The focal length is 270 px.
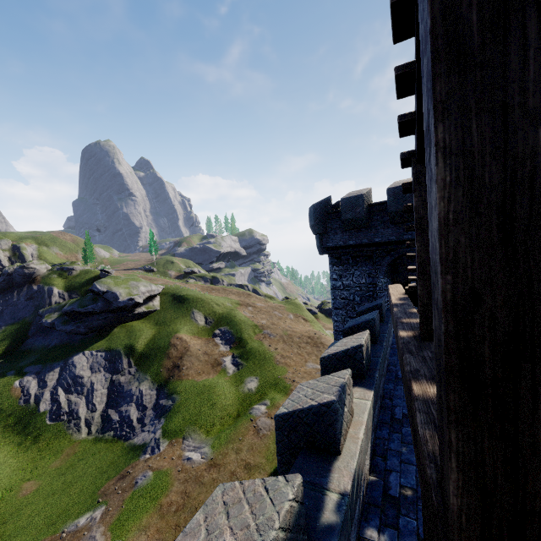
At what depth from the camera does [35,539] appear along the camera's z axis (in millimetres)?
18812

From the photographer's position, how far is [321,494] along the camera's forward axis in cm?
392

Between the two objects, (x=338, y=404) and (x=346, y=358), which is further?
(x=346, y=358)

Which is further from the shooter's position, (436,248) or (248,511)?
(248,511)

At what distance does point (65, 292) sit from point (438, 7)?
63263 mm

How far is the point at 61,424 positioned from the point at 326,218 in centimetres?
3801

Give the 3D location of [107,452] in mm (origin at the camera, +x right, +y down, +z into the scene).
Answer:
(-16505, 18477, 27438)

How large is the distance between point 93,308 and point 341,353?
148 feet

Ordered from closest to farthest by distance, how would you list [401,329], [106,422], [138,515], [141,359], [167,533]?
[401,329] → [167,533] → [138,515] → [106,422] → [141,359]

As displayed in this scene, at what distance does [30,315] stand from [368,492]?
200 ft

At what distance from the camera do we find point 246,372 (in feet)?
111

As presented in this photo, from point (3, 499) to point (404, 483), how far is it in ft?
113

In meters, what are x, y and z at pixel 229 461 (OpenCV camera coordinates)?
(-3.13, 14.61, 20.64)

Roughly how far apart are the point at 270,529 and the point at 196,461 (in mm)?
23363

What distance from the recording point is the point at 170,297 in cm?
5103

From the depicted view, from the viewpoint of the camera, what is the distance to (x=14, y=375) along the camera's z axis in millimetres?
34969

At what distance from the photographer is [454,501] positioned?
0.64m

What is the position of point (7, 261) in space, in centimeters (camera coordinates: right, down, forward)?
(-5634, -190, 5788)

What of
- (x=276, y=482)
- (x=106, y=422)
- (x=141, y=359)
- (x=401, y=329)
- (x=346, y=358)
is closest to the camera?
(x=401, y=329)

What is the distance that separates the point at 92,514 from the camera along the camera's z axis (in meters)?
19.2

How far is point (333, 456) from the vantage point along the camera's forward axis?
15.2ft

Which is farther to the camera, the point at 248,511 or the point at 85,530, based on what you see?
the point at 85,530

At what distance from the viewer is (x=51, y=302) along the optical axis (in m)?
48.8
